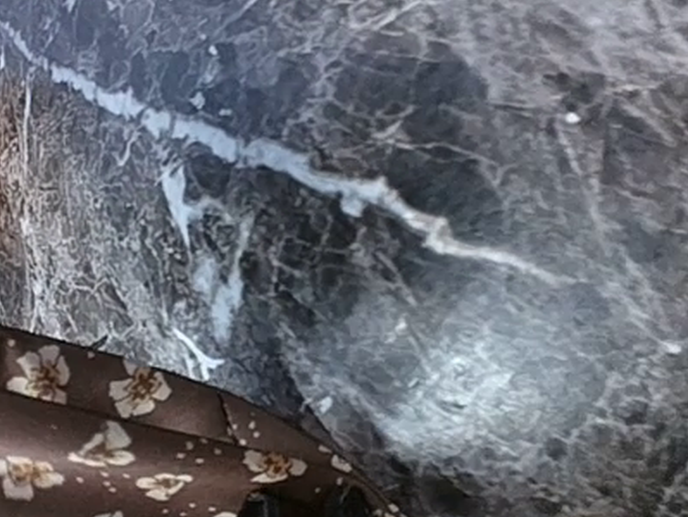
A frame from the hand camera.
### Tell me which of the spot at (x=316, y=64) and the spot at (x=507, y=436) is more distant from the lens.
the spot at (x=316, y=64)

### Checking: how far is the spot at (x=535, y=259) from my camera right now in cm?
about 7.9 cm

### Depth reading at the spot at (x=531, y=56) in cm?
about 7.7 cm

